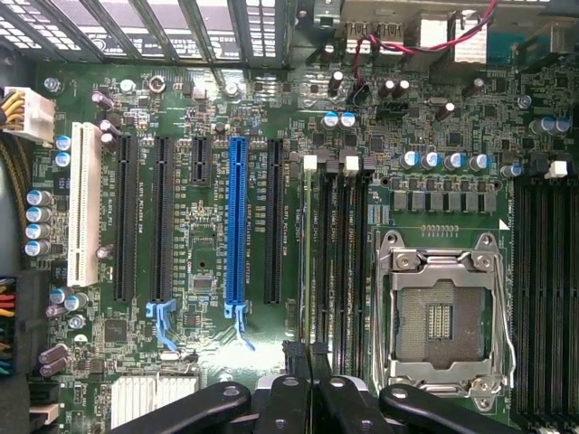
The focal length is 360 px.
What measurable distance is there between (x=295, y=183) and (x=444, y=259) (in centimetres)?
9.6

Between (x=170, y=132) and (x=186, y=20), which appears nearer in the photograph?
(x=186, y=20)

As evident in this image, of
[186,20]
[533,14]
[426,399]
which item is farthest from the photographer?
[533,14]

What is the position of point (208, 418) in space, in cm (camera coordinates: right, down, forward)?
(-1.9, 4.6, 8.2)

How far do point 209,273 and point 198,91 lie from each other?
0.10 meters

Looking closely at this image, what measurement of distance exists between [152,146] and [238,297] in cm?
9.8

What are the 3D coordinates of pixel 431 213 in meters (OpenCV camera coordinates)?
(0.083, -0.004, 0.207)

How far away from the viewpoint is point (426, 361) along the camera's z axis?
0.663 ft

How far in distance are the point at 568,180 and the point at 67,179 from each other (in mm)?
281

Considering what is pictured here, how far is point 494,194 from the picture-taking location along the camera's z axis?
205 mm

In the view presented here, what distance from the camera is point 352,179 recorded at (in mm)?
197

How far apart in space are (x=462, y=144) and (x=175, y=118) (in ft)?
0.55

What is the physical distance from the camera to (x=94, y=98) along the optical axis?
0.622 feet

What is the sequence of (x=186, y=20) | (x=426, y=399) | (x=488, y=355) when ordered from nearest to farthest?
(x=426, y=399)
(x=186, y=20)
(x=488, y=355)

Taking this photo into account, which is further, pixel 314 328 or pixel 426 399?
pixel 314 328

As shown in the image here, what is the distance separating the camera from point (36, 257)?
19.6cm

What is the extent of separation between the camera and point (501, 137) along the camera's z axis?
0.687ft

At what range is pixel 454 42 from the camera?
0.571ft

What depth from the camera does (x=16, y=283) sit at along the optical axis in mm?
176

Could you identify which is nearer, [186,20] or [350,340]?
[186,20]

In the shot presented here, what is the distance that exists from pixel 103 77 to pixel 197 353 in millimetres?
166

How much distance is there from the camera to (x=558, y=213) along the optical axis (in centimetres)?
20.7

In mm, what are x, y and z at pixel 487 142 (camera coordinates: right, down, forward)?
(117, -47, 209)
